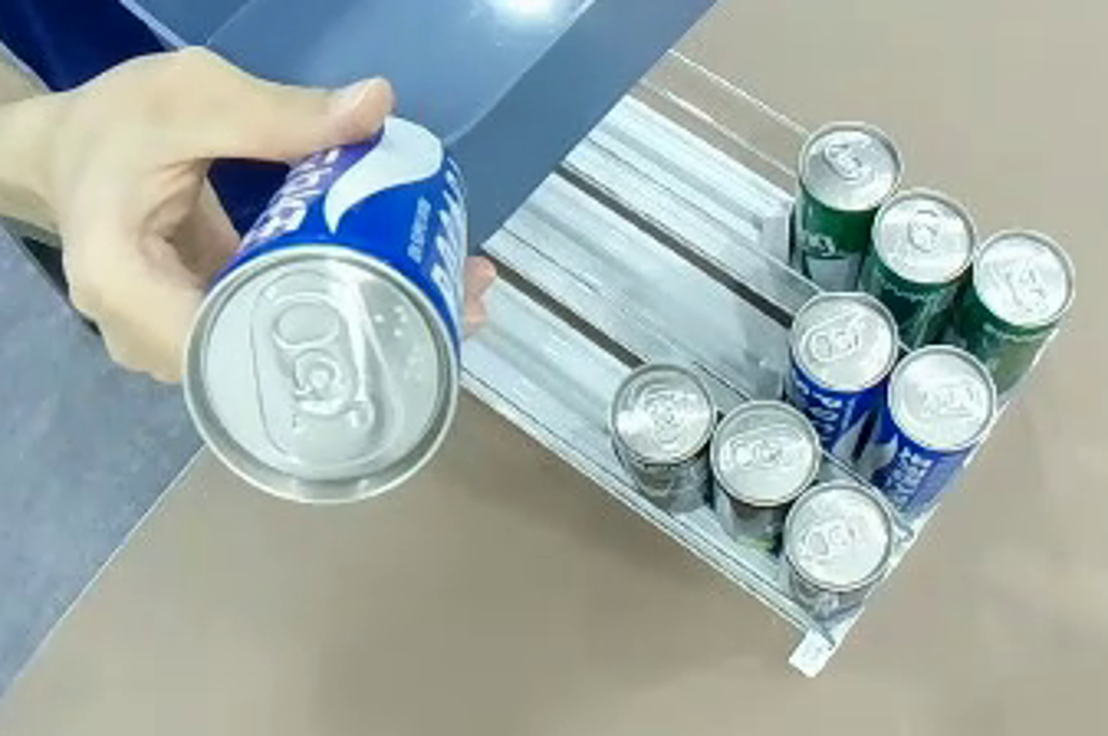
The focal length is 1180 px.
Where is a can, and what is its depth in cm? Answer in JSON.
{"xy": [323, 349], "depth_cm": 21.3}
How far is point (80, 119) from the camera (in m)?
0.306
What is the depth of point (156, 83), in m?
0.291
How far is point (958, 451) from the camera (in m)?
0.527
